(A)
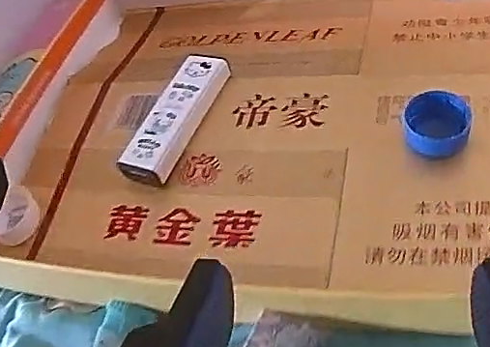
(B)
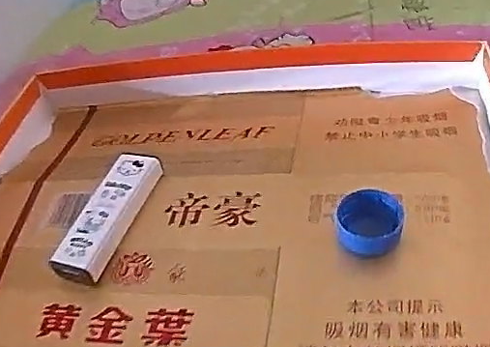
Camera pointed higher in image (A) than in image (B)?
no

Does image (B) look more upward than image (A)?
yes

